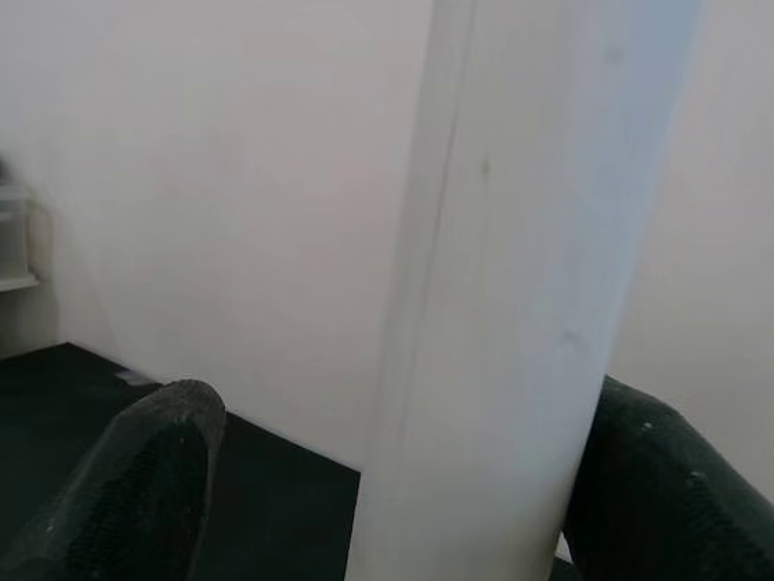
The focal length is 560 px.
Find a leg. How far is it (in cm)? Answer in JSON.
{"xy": [512, 313], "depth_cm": 6.7}
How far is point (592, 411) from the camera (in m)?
0.077
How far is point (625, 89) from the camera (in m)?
0.061
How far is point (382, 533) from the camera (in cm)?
7.7
